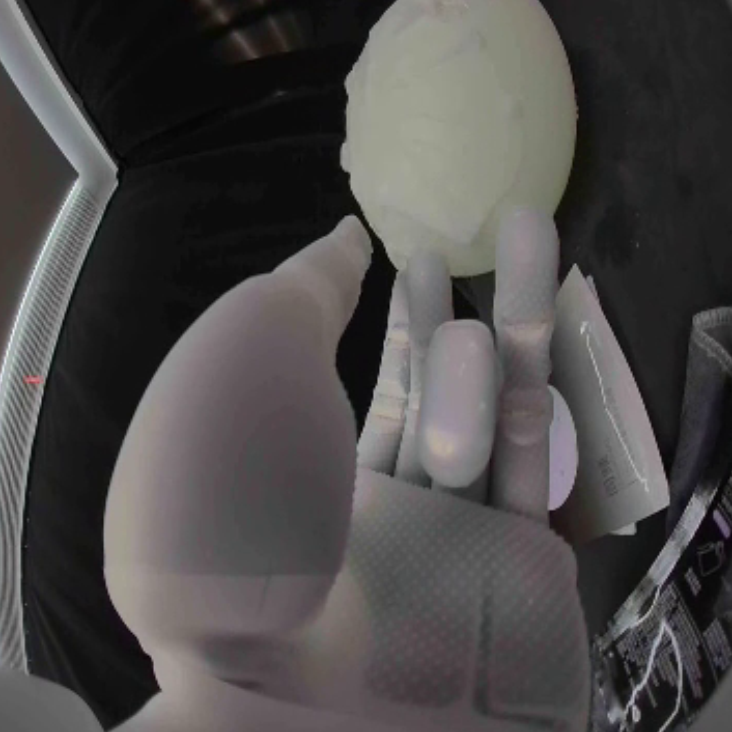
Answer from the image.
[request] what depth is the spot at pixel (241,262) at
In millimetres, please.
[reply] About 889 millimetres.
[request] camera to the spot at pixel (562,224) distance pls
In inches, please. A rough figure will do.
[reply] The depth is 7 inches.
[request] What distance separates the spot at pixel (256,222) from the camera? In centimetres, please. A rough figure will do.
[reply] That's 95 centimetres.
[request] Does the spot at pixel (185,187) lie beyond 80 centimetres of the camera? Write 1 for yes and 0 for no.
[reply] 1
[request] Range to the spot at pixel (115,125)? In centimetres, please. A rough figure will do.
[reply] Estimated at 99 centimetres.
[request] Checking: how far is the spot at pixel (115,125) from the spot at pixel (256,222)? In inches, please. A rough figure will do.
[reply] Just about 50 inches.
